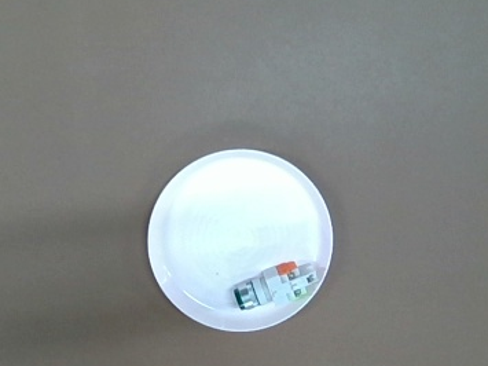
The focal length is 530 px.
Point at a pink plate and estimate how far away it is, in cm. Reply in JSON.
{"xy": [220, 234], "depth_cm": 53.8}
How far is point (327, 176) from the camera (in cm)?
53.1
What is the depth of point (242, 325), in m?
0.550
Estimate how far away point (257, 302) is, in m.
0.532
